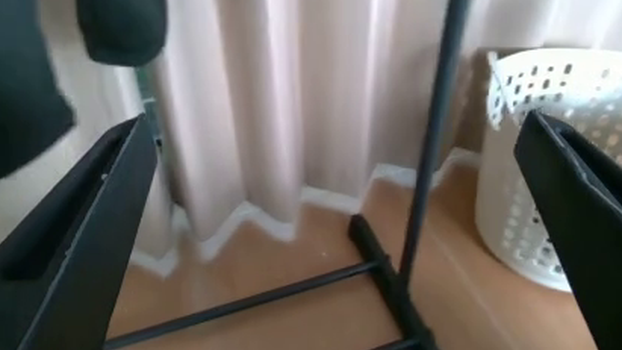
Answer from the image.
Where along the depth axis is the point at column 236, row 184, counting from the camera? Report lengths in metres. -> 1.01
Is the gap between the camera and the point at column 383, row 226 smaller than 2.7 meters? -> yes
How far away does the point at column 40, row 59 sit from the point where this was shot? Report lengths in metres. -> 0.30
